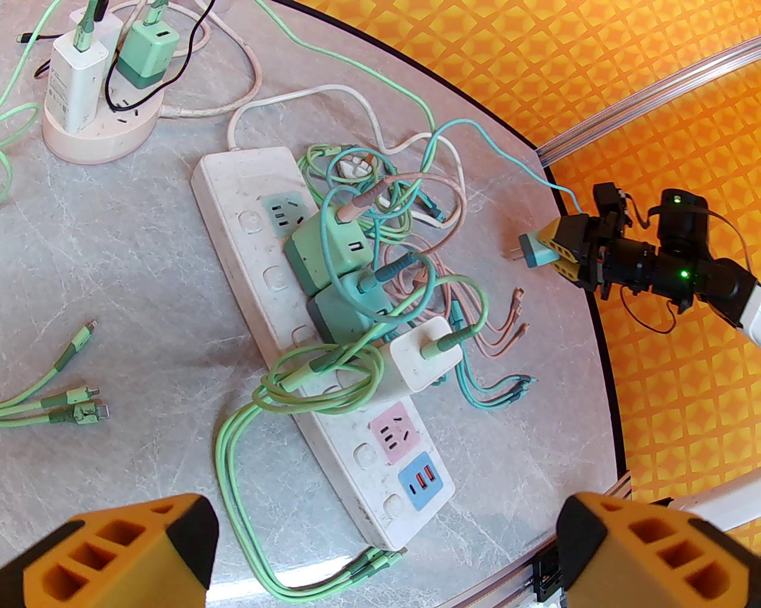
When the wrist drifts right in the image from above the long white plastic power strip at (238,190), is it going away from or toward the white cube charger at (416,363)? Toward.
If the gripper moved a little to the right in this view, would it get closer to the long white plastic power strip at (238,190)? No.
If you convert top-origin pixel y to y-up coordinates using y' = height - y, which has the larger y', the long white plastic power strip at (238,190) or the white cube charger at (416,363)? The long white plastic power strip.
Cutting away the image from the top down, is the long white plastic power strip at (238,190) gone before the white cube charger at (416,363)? Yes.
